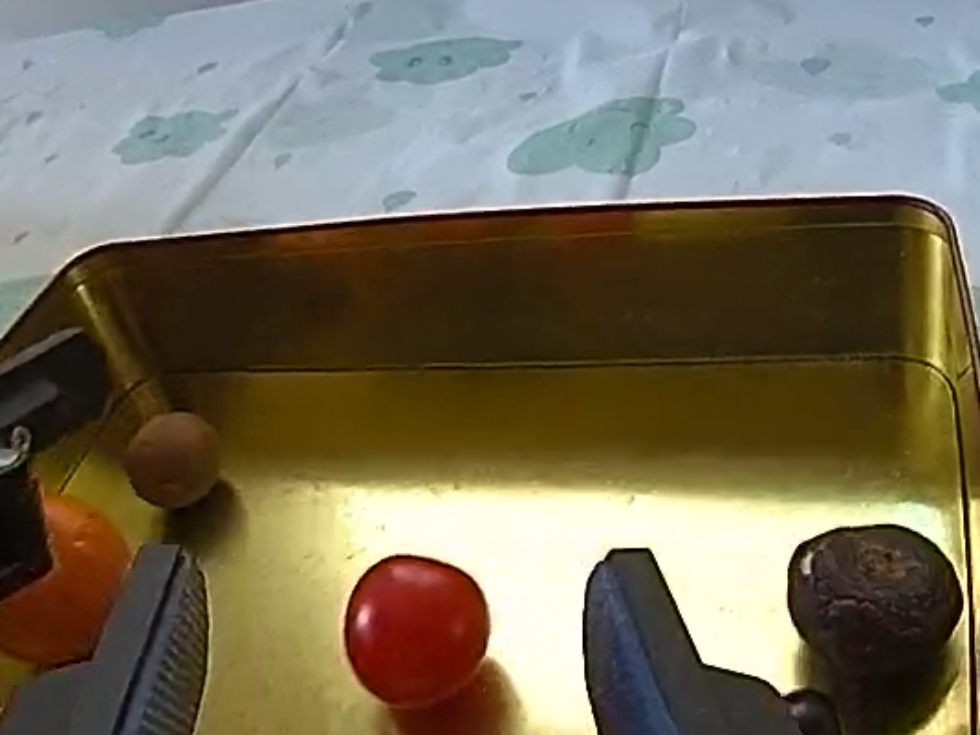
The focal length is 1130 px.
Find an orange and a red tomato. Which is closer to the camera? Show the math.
Orange: pixel (54, 618), depth ~ 23.6 cm
Red tomato: pixel (411, 618), depth ~ 19.9 cm
Compare the depths: 19.9 < 23.6
Closer: red tomato
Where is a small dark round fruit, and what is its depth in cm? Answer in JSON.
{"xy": [878, 602], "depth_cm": 18.1}
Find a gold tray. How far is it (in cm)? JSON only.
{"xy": [511, 396], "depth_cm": 28.9}
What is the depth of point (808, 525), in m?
0.23
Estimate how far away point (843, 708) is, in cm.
18.9
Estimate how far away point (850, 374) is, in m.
0.26
